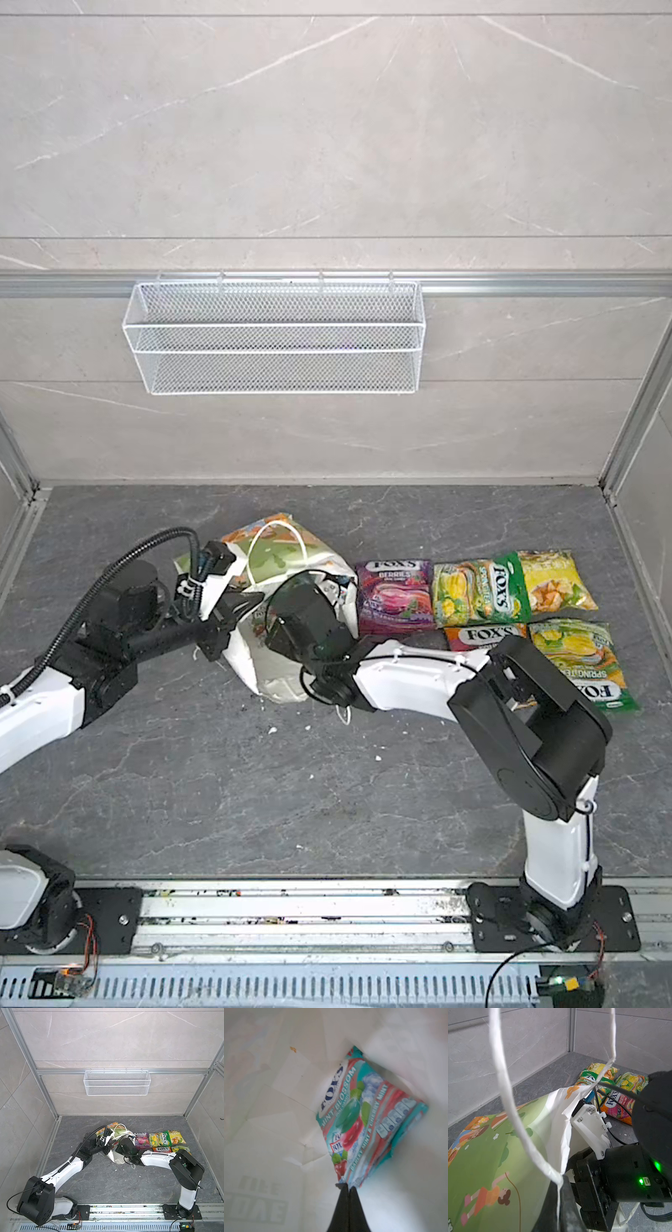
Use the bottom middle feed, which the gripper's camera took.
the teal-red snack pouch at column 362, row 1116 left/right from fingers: Right: 17 millimeters
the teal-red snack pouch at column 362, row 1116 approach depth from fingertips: 72 millimeters
